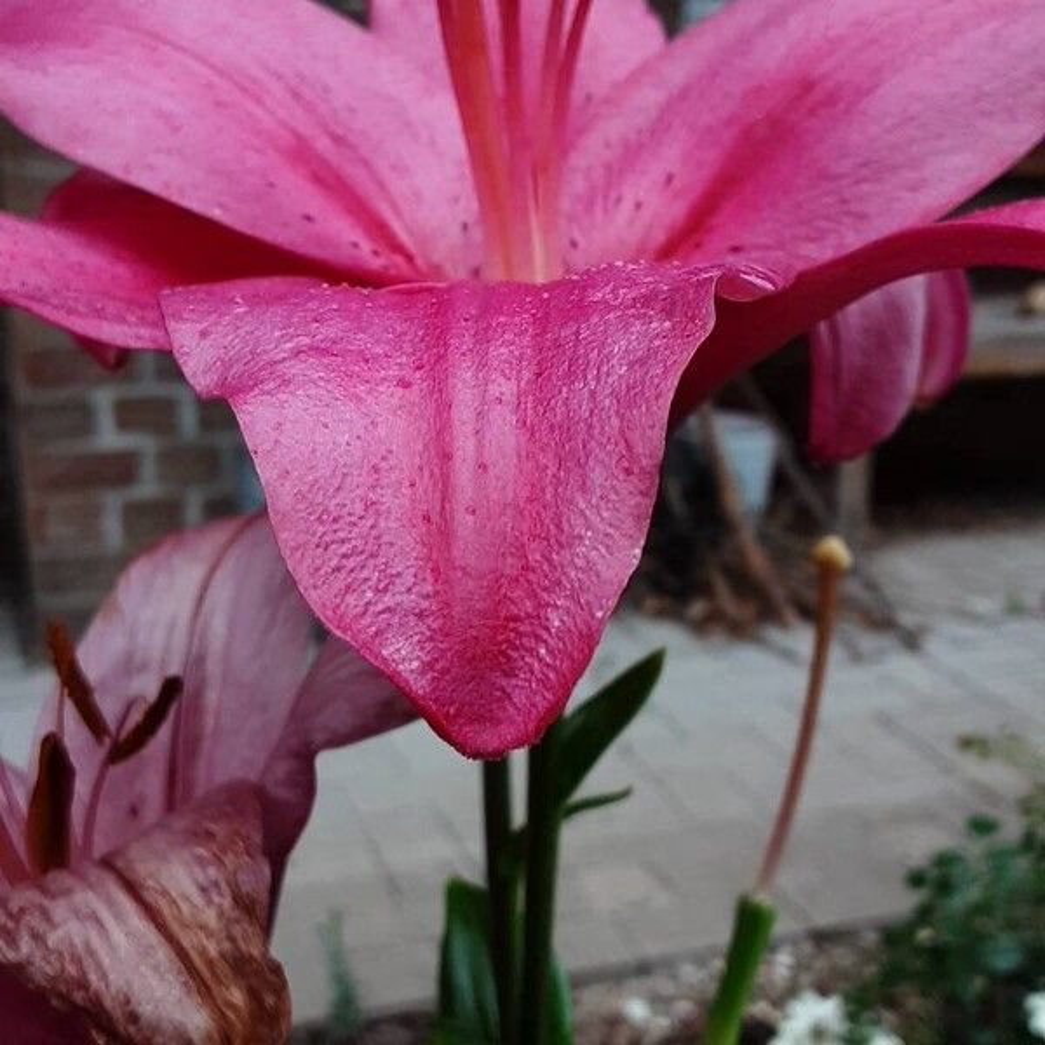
* **depth order the green leaf located at (465,970) vs the large pink petal located at (455,465) - farther:** The green leaf
* **the large pink petal located at (455,465) width (real):** 4.5 centimeters
* **point-to-point distance the large pink petal located at (455,465)–the green stem located at (500,890):** 10.6 centimeters
